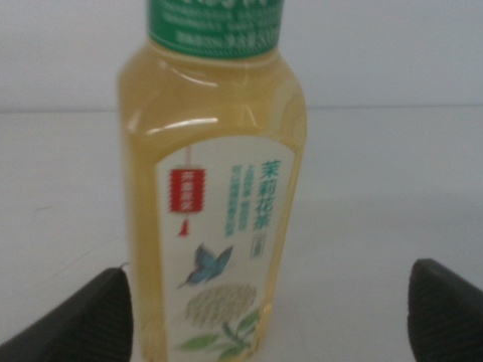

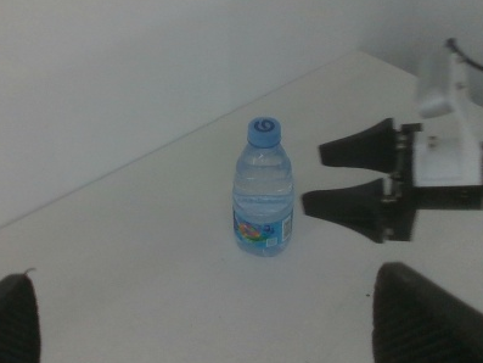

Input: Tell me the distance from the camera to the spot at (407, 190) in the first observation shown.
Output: From where the picture was taken, the spot at (407, 190) in the first observation shown is about 33.0 cm away.
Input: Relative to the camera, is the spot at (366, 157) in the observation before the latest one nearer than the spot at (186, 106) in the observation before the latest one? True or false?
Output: false
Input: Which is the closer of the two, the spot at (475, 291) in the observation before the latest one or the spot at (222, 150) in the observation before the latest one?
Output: Of the spot at (222, 150) in the observation before the latest one and the spot at (475, 291) in the observation before the latest one, the one nearer the lens is the spot at (475, 291) in the observation before the latest one.
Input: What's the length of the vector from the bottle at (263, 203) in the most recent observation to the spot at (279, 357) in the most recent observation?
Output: The distance of the bottle at (263, 203) in the most recent observation from the spot at (279, 357) in the most recent observation is about 14.5 cm.
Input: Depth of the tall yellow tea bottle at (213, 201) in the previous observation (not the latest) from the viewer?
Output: The tall yellow tea bottle at (213, 201) in the previous observation (not the latest) is at a depth of 14.4 cm.
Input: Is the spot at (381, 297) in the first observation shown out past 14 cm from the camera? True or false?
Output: true
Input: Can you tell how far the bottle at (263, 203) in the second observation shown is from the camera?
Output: The camera depth at the bottle at (263, 203) in the second observation shown is 53.9 cm.
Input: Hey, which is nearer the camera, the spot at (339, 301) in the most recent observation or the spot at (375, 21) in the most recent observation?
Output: Depth-wise, of the spot at (339, 301) in the most recent observation and the spot at (375, 21) in the most recent observation, the nearer is the spot at (339, 301) in the most recent observation.
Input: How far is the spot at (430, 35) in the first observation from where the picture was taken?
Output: Looking through the camera, the spot at (430, 35) in the first observation is about 38.7 cm away.
